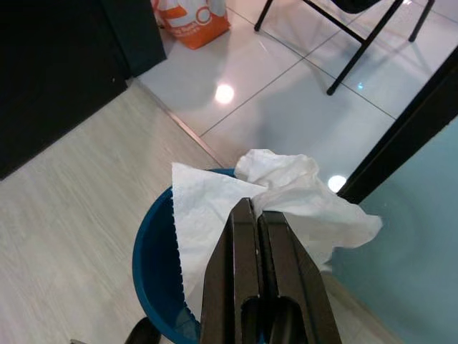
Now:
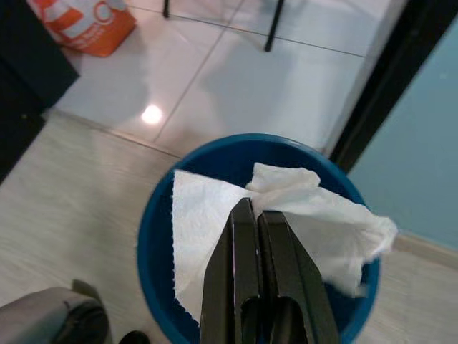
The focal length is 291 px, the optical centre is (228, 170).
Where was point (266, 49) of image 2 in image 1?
[328, 92]
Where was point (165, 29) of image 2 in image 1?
[251, 41]
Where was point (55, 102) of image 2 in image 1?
[139, 74]
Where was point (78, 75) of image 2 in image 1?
[165, 57]
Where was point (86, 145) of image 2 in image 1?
[148, 118]
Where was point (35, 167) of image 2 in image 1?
[106, 120]
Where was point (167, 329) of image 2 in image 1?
[135, 287]
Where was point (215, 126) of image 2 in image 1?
[253, 143]
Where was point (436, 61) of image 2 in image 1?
[381, 197]
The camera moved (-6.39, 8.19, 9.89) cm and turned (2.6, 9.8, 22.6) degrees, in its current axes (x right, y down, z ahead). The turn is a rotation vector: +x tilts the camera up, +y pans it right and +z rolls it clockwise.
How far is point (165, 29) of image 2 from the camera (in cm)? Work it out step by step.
Match in image 1: (251, 41)
Lens distortion: small
With the camera's turn undone = (251, 41) rotated by (-2.6, -9.8, -22.6) degrees = (154, 65)
Disparity in y = 65 − 29 = 36 px
Pixels from centre = 65 − 170 = -105 px
Depth = (focal length × move down − pixels from centre × move ahead) / disparity = (291 × 8.19 − (-105) × 9.89) / 36 = (2383.29 − (-1038.45)) / 36 = 3421.74 / 36 = 95.0 cm
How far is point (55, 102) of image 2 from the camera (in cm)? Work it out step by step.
Match in image 1: (139, 74)
Lens distortion: small
With the camera's turn undone = (139, 74) rotated by (-2.6, -9.8, -22.6) degrees = (53, 135)
Disparity in y = 135 − 102 = 33 px
Pixels from centre = 135 − 170 = -35 px
Depth = (focal length × move down − pixels from centre × move ahead) / disparity = (291 × 8.19 − (-35) × 9.89) / 33 = (2383.29 − (-346.15)) / 33 = 2729.44 / 33 = 82.7 cm
